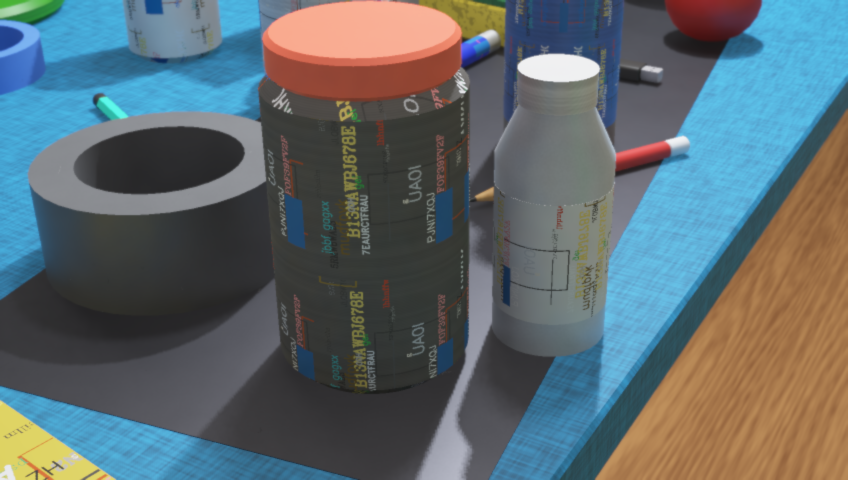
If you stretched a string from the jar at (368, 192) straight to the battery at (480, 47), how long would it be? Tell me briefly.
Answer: I get 15.6 inches.
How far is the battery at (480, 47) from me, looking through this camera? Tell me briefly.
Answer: Roughly 30.1 inches from the viewpoint.
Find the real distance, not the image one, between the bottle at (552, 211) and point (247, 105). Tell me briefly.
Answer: Roughly 13.0 inches.
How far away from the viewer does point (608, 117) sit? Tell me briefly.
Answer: The camera is 24.5 inches from point (608, 117).
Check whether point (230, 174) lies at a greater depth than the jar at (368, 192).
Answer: yes
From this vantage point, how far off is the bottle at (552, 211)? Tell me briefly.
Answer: 16.7 inches, roughly.
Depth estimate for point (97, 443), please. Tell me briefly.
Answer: Around 16.1 inches.
